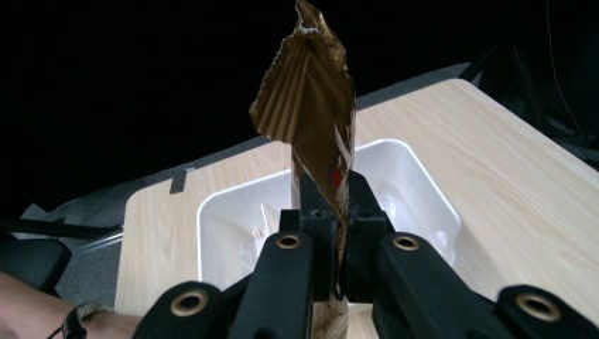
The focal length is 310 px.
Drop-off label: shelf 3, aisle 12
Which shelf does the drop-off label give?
Shelf 3

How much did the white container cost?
The photo doesn't show what the white container cost.

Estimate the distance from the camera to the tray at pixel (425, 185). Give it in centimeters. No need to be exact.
about 31 centimeters

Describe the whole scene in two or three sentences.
A black gripper holds a crinkled, gold-brown wrapper upright in the middle of the view. Behind it, a white plastic container sits on a light wood-coloured table. Part of a person's arm with something dark around the wrist shows at the lower left, and the background is mostly black.

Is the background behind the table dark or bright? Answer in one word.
Dark

